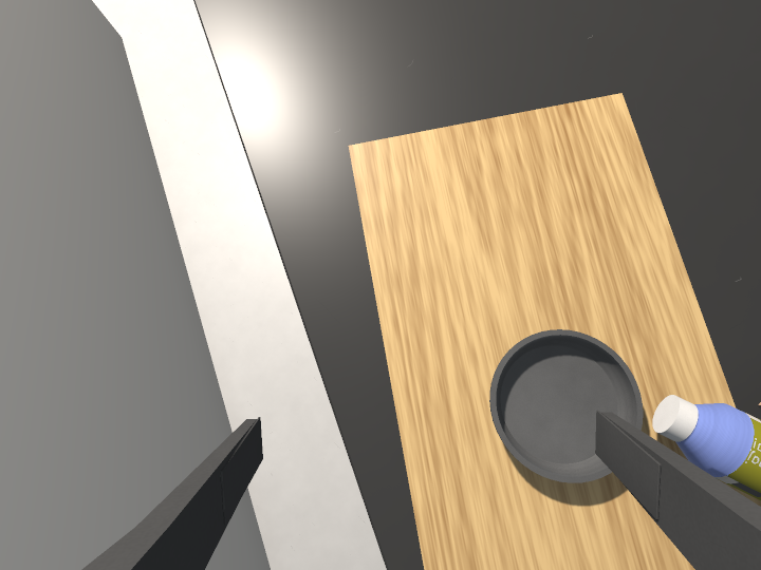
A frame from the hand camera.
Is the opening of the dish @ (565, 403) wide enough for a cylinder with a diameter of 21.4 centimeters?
nope
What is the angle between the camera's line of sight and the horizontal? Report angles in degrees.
76°
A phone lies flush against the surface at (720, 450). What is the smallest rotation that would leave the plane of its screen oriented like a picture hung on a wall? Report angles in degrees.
50°
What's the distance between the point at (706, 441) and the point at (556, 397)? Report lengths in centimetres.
9.7 centimeters
